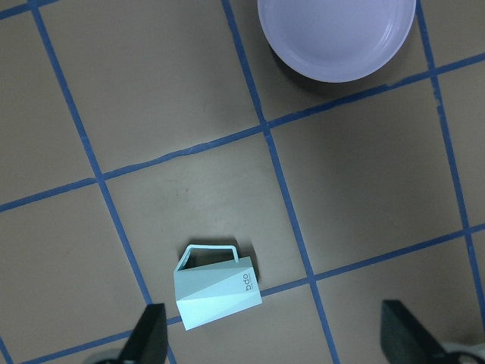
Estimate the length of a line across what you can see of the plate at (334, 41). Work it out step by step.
Physical size ≈ 17.3 cm
Edges: (268, 41), (403, 41)
Size in pixels = 403 - 268 = 135 px
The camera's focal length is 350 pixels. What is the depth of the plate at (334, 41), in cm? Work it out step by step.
Distance from the camera = focal length · physical size / size in pixels = 350 · 17.3 / 135 = 44.9 cm
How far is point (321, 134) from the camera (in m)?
0.494
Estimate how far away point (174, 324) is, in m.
0.534
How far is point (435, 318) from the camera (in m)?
0.545
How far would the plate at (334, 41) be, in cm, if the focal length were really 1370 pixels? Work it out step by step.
Distance from the camera = focal length · physical size / size in pixels = 1370 · 17.3 / 135 = 175.6 cm
